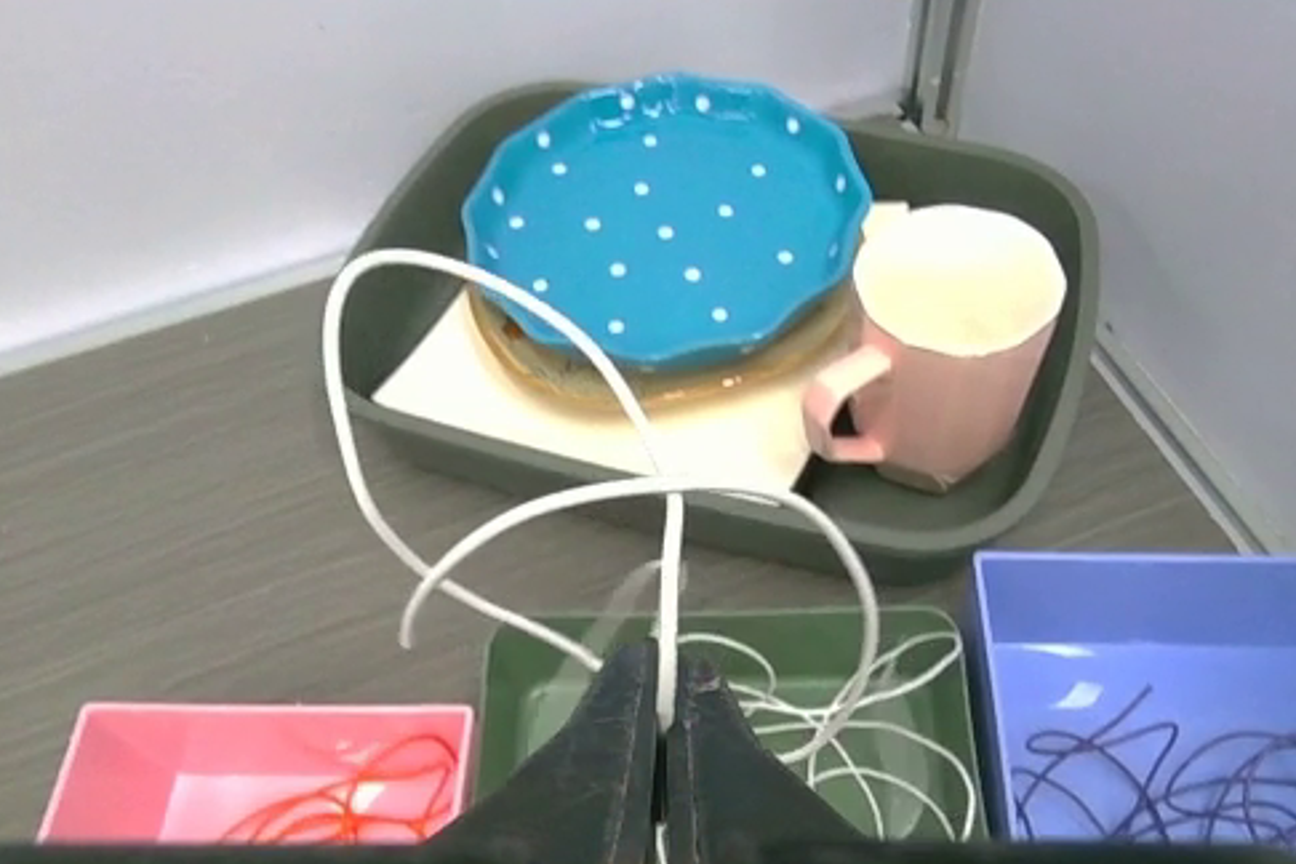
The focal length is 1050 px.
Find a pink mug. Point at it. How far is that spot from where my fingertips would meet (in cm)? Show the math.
Where the fingertips would meet: at (661, 682), depth ~ 14.9 cm
Pink mug: at (958, 284), depth ~ 41.6 cm
Forward = object depth - fingertip depth = 41.6 - 14.9 = 26.7 cm
Right of the fingertips ~ 11.3 cm
Down from the fingertips ~ -12.7 cm
Distance = sqrt(forward**2 + right**2 + down**2) = sqrt(26.7**2 + 11.3**2 + (-12.7)**2) = 31.7 cm
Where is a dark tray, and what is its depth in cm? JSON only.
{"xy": [910, 537], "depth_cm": 41.6}
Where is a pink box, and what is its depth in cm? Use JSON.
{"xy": [153, 772], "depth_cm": 42.3}
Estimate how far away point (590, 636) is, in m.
0.42
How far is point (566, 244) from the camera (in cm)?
51.5
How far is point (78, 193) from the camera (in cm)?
55.2
